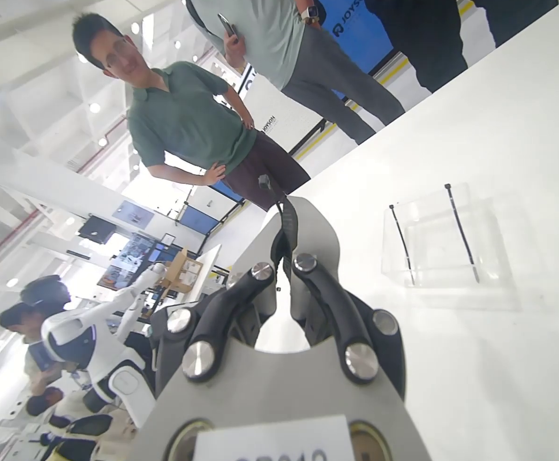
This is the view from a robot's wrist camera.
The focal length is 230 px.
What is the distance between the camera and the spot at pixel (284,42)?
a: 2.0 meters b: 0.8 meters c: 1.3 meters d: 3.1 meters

b

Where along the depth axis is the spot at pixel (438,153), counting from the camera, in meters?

0.3 meters

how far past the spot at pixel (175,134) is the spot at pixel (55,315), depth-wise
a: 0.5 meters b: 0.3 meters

b

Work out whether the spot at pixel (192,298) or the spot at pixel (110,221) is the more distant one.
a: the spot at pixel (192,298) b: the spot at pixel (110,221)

b

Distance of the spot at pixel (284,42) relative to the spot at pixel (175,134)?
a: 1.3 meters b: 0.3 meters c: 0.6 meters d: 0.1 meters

c

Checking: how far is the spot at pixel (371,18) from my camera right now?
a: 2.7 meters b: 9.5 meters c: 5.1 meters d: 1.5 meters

d

